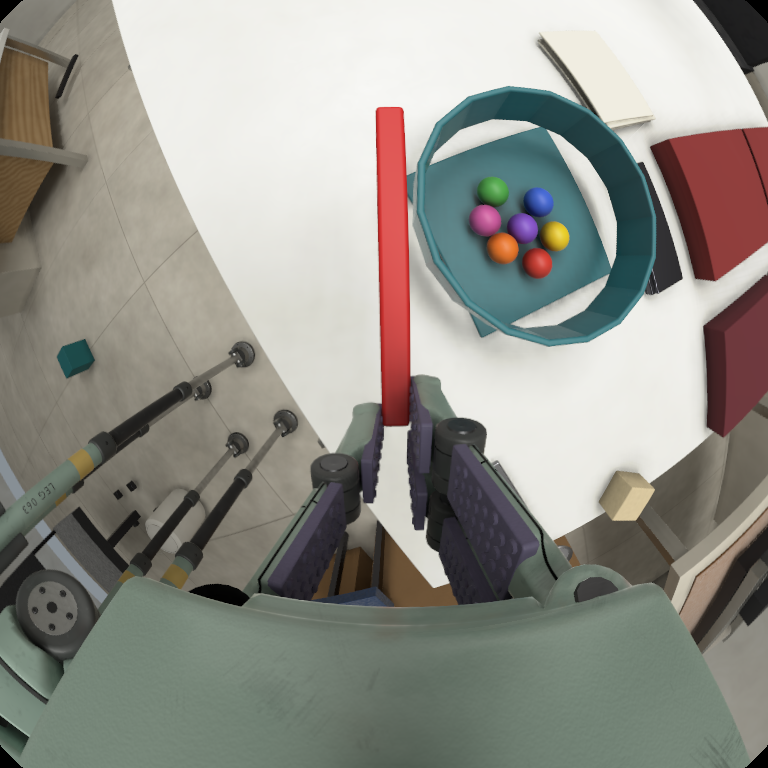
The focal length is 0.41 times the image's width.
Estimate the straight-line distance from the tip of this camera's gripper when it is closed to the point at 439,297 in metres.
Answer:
0.17

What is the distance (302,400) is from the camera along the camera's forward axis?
0.29 meters

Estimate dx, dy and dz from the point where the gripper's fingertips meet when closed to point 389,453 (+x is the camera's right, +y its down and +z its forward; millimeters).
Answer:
(1, 46, 179)

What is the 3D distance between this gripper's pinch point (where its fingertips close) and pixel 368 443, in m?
0.02

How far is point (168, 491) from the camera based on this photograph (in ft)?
4.38

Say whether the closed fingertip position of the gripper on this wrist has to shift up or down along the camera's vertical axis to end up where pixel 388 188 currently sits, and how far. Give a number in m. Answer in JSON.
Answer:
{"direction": "up", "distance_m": 0.099}

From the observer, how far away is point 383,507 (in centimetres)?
33.0

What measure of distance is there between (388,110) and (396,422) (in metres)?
0.13

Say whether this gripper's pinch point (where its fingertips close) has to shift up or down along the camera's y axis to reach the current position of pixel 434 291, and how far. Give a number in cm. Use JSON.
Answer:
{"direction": "up", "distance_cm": 10.0}

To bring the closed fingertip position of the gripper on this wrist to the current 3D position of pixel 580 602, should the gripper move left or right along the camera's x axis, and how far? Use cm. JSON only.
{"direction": "right", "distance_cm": 2.3}

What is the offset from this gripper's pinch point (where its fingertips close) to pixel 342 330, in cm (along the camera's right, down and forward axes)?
(-4.1, -6.9, 14.2)

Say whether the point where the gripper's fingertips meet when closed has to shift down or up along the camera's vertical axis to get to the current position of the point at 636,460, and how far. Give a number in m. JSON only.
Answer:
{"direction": "down", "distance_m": 0.074}

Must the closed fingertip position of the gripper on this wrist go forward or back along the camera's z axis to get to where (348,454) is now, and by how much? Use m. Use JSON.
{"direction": "back", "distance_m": 0.028}

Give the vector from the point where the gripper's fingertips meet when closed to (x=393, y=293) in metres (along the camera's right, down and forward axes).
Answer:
(-0.001, -0.057, -0.010)

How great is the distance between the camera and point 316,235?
0.800ft

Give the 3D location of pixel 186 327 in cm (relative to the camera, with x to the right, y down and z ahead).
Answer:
(-76.4, -21.9, 105.4)

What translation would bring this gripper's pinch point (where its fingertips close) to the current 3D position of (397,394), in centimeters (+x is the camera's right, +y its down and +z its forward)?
(0.1, -1.8, 0.1)

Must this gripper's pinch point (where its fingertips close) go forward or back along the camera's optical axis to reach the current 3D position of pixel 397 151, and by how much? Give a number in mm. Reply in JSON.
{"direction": "back", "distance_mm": 25}
